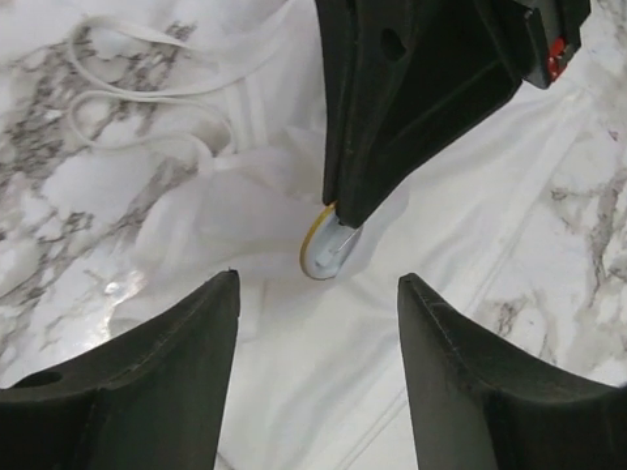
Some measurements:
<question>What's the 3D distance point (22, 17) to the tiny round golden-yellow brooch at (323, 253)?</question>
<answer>It comes to 21.5 cm.</answer>
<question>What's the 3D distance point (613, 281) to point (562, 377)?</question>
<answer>It comes to 32.7 cm.</answer>
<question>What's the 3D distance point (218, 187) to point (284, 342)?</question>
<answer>It comes to 9.4 cm.</answer>
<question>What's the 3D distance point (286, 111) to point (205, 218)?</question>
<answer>It comes to 8.1 cm.</answer>
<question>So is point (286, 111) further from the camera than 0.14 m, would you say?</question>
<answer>Yes.</answer>
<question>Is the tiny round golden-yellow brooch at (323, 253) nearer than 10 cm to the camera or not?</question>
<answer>No.</answer>
